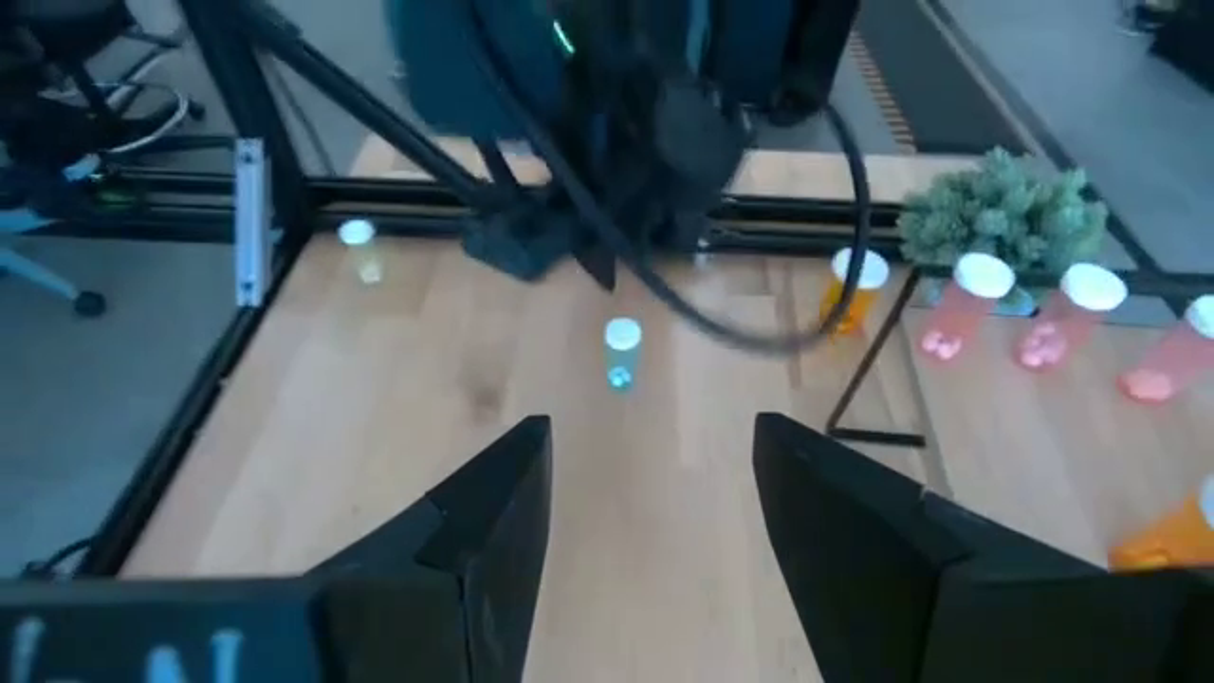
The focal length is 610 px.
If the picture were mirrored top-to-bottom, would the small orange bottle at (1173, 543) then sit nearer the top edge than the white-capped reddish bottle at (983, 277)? yes
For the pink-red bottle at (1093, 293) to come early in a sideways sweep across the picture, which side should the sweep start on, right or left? right
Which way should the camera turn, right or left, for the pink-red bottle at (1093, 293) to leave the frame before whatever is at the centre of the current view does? left
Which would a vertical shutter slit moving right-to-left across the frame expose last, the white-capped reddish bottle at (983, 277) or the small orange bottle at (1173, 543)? the white-capped reddish bottle
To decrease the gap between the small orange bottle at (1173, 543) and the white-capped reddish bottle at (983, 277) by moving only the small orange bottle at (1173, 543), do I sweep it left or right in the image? left
